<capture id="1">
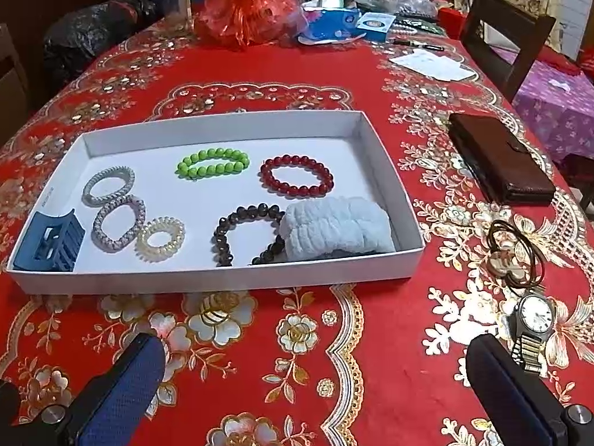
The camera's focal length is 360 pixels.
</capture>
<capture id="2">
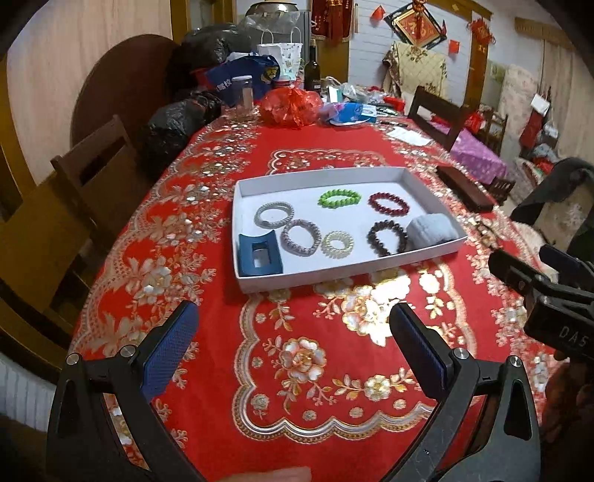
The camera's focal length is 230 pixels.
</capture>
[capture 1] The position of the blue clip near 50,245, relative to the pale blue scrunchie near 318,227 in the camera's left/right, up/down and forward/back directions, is 9.2 in to the left, 0.6 in down and 0.5 in forward.
